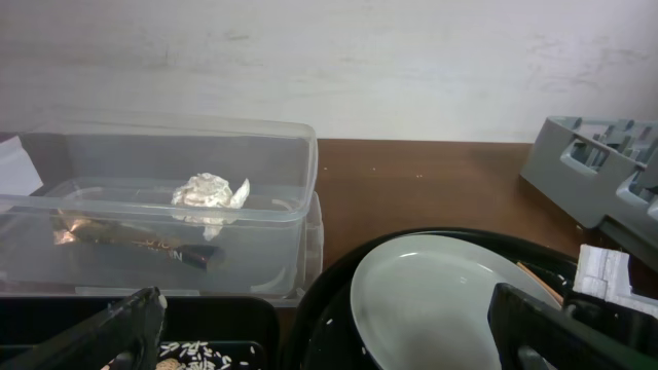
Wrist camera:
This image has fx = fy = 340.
1. Lateral shift needed to align the end effector with the plate located at (x=428, y=276) (centimetres)?
right 9.9
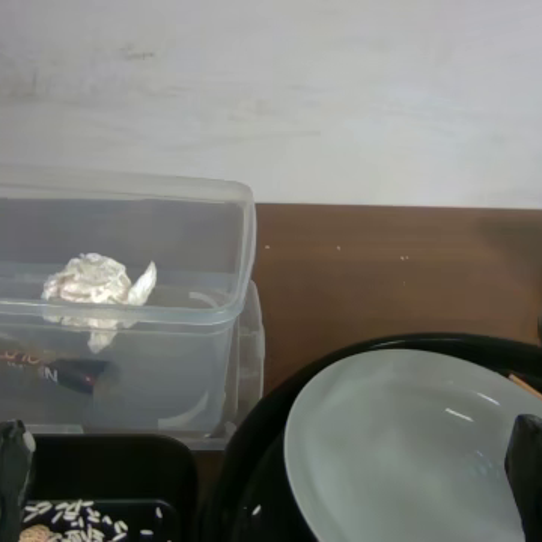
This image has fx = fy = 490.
2. Lateral shift needed to align the end effector with the plate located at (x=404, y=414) (centimetres)?
right 8.8
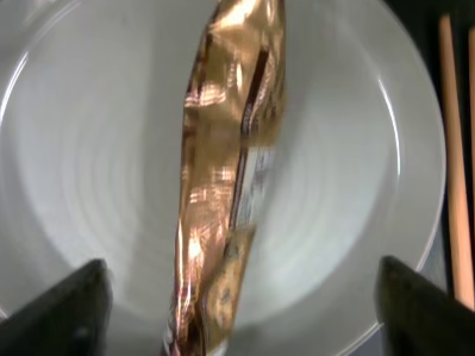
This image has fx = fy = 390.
3. Lateral shift needed to align the end effector with the plate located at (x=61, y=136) (centimetres)?
left 7.5
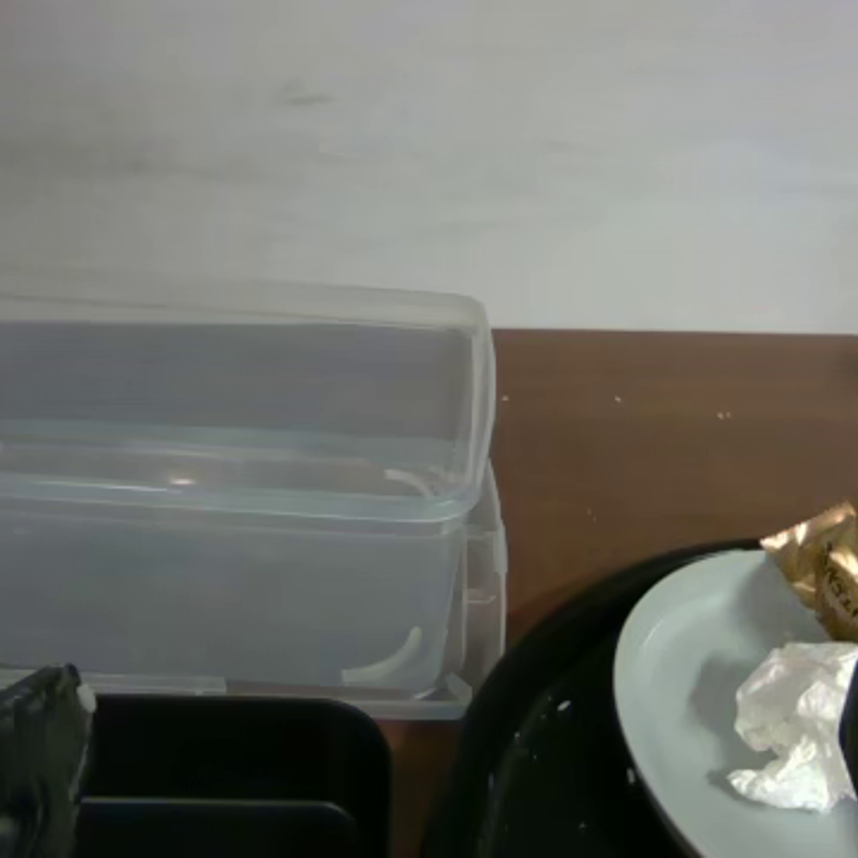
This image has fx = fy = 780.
4. Lateral shift needed to align the end effector with the plate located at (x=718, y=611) (centimetres)?
right 10.9
